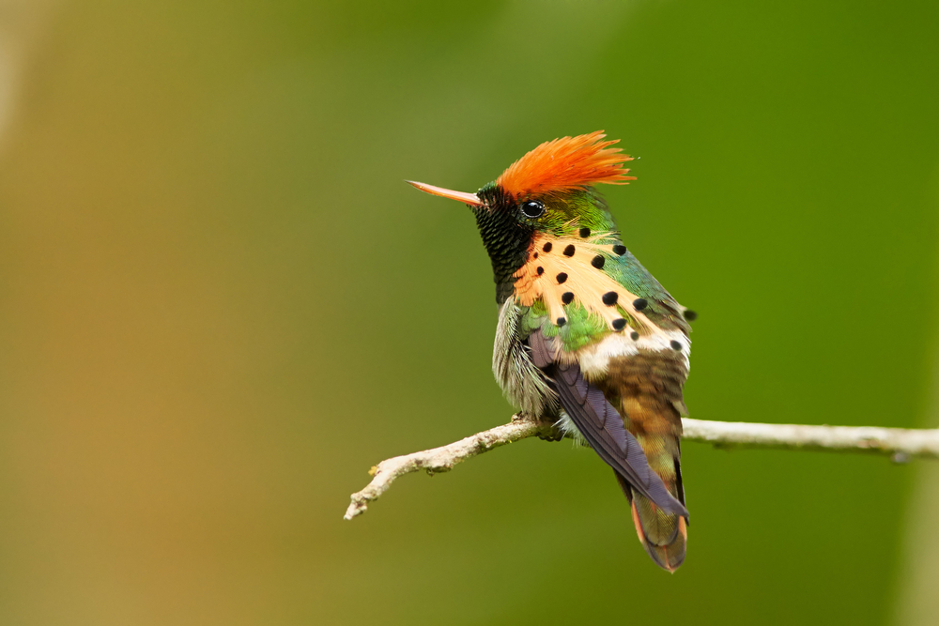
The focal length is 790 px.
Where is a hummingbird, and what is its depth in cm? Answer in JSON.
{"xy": [587, 326], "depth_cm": 11.1}
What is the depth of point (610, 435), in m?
0.10
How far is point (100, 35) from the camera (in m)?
0.15
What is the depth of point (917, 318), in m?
0.15
